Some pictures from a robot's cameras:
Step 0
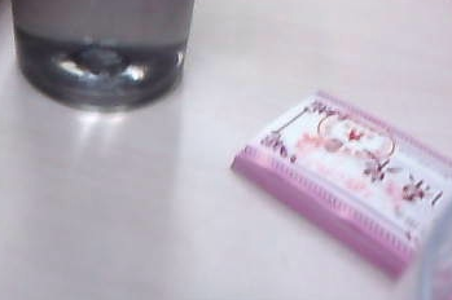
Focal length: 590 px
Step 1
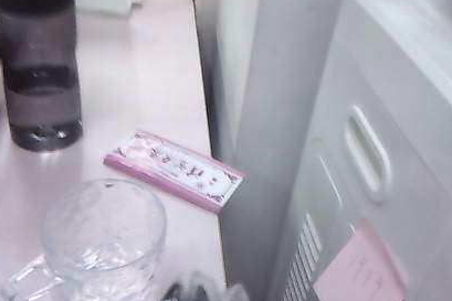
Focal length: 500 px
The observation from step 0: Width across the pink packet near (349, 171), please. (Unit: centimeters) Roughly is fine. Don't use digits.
Six centimetres

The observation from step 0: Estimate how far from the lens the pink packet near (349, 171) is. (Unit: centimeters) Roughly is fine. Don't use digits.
Twenty-one centimetres

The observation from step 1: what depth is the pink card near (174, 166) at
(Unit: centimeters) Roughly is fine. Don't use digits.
Fifty centimetres

